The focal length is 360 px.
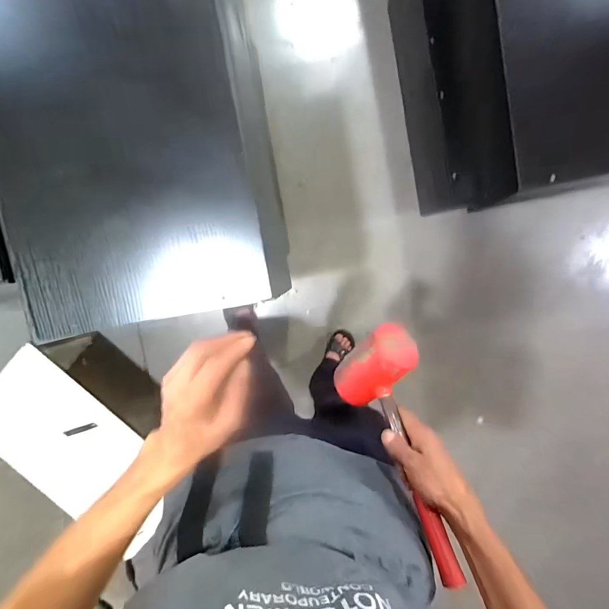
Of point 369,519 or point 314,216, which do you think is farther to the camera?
point 314,216

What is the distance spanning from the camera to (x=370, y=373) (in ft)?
1.669

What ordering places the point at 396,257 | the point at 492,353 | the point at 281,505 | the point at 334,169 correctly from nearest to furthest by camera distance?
the point at 281,505 → the point at 334,169 → the point at 396,257 → the point at 492,353

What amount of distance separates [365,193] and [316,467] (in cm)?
102.0

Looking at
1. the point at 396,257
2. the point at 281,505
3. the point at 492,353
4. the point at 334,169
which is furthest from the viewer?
the point at 492,353

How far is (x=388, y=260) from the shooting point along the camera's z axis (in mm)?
1345

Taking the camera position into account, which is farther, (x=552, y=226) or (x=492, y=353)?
(x=492, y=353)

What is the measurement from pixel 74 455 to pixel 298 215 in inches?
40.84

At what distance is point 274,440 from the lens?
0.522 metres

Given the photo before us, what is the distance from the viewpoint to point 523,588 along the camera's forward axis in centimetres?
38.2

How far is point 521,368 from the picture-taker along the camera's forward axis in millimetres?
1784

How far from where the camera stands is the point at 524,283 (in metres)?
1.592

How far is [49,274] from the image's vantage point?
0.460 meters

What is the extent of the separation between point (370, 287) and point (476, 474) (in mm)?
1444

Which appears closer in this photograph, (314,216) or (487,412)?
(314,216)

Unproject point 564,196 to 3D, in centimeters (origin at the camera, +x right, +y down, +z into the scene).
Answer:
(95.8, -39.9, 134.3)

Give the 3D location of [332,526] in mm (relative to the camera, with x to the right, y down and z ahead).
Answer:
(32, 258, 425)

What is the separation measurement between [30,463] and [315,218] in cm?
116.9

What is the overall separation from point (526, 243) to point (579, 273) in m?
0.274

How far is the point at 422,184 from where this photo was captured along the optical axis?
1.113 meters

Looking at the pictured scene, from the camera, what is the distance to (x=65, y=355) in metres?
1.365

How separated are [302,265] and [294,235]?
10.6 cm

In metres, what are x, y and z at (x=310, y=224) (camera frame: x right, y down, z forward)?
(0.021, -0.273, 1.250)
